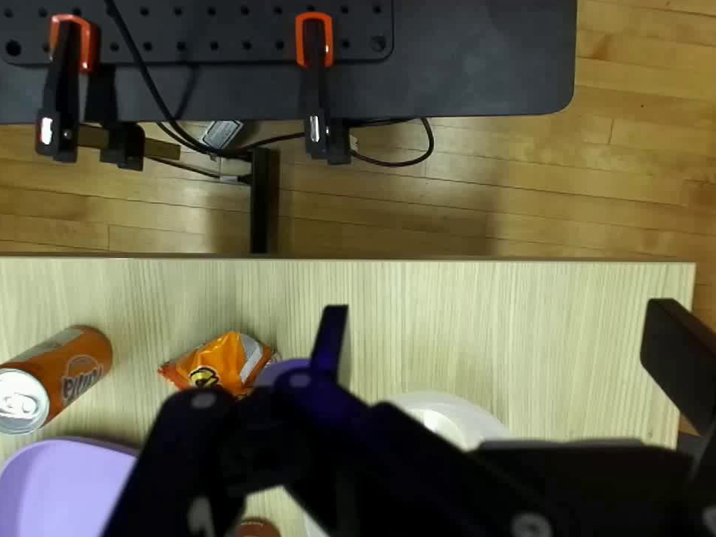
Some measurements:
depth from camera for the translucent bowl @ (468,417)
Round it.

48 cm.

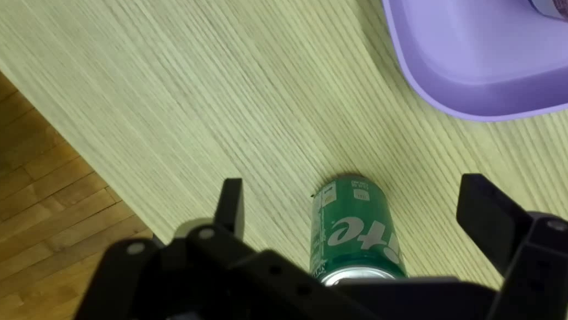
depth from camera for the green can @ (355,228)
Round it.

24 cm.

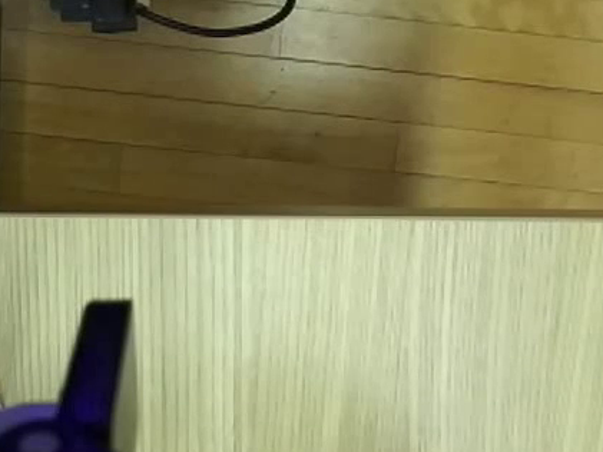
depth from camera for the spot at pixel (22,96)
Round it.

118 cm.

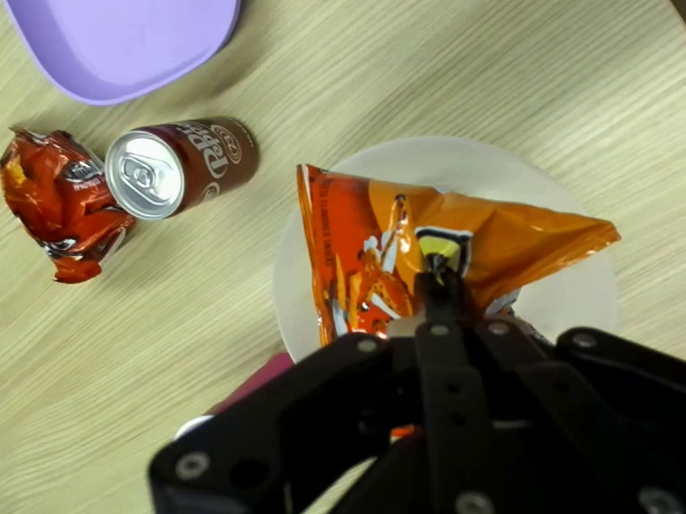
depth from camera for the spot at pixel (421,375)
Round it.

10 cm.

